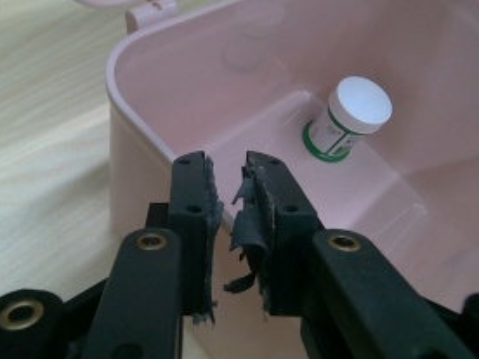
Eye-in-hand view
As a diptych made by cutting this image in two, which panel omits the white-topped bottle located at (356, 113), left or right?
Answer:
left
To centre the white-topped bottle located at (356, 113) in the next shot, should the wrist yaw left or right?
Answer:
right
